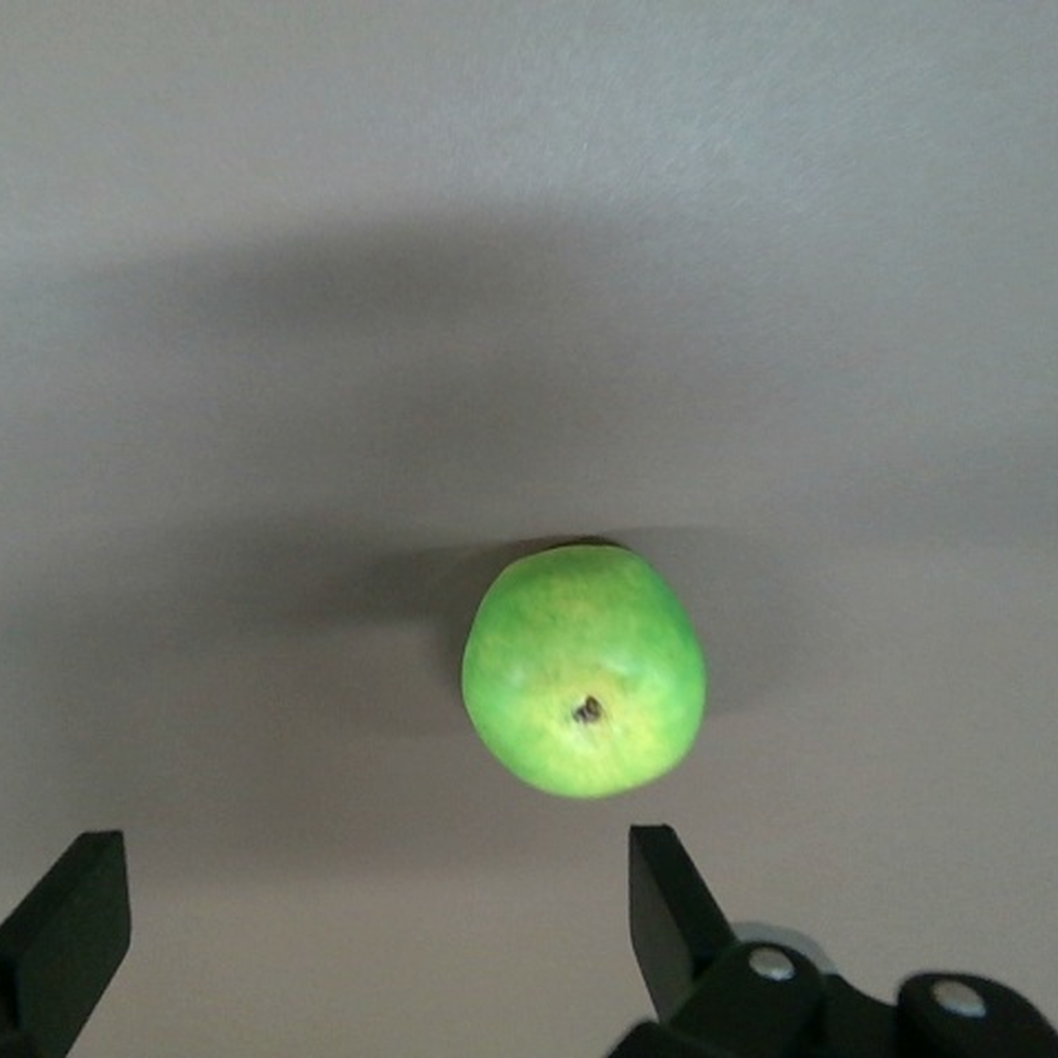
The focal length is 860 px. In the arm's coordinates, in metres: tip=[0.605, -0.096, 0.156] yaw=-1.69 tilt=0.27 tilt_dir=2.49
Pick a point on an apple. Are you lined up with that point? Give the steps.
Apple: at (583, 673)
Going straight down, the gripper lands at: (459, 548)
Offset right in the image ≈ 0.043 m
Offset up in the image ≈ -0.013 m
Image right, in the arm's axes = (cos(yaw), sin(yaw)) = (cos(-1.69), sin(-1.69)) = (-0.119, -0.993)
Image up, in the arm's axes = (-sin(yaw), cos(yaw)) = (0.993, -0.119)
Move = offset right * image right + offset up * image up = 0.043 * (-0.119, -0.993) + (-0.013) * (0.993, -0.119) = (-0.018, -0.041) m
New position = tip + move = (0.605, -0.096) + (-0.018, -0.041) = (0.587, -0.137) m
Length of the move = sqrt((-0.018)^2 + (-0.041)^2) = 0.045 m
Lined up (within 0.02 m)? 0.045 >= 0.02, so no
